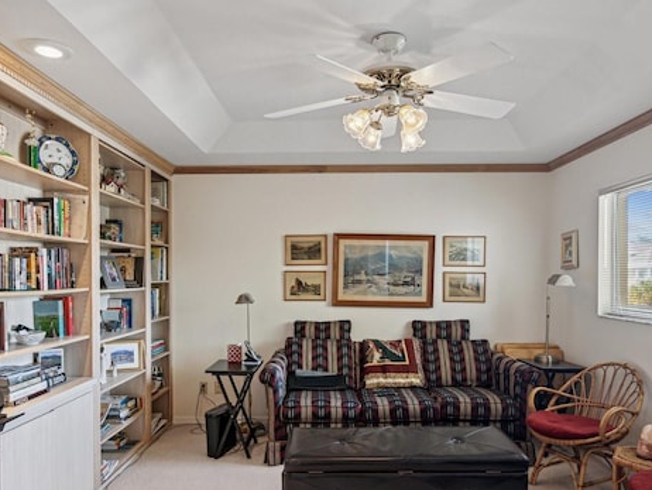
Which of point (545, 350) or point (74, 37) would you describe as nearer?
point (74, 37)

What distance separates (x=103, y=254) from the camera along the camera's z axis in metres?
4.09

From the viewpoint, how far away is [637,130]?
364 centimetres

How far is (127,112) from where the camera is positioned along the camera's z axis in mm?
3373

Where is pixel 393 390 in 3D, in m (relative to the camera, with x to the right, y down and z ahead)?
(0.56, 1.22, 4.30)

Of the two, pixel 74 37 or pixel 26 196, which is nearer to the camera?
pixel 74 37

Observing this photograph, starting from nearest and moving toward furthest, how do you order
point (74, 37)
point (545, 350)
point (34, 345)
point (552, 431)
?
point (74, 37) < point (34, 345) < point (552, 431) < point (545, 350)

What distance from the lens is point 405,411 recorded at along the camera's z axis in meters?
3.91

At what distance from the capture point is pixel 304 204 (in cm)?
508

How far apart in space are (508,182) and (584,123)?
133 cm

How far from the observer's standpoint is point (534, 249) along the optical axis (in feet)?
16.6

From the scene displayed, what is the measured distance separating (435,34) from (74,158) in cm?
227

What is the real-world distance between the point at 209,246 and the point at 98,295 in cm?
175

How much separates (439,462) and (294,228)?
2.79m

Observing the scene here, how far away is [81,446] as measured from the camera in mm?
3049

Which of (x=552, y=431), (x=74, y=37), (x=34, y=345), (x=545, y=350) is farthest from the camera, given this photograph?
(x=545, y=350)

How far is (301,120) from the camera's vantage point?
15.1ft

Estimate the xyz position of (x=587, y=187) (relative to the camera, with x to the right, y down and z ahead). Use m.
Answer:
(2.15, -0.47, 4.35)

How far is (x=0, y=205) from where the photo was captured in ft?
8.60

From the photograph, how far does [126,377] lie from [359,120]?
8.54 ft

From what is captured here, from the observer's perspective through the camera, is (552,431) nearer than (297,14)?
No

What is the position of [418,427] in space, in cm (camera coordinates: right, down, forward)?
(64, 126, 351)

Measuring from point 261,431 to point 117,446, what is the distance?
1.27 metres
